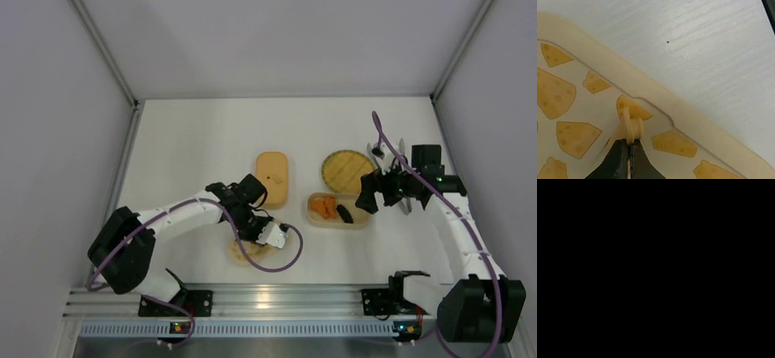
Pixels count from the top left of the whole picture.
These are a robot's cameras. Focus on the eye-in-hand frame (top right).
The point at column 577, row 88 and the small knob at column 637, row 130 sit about 0.04 m from each other.
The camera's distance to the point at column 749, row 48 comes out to 0.18 m.
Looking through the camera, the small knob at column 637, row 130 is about 0.17 m away.
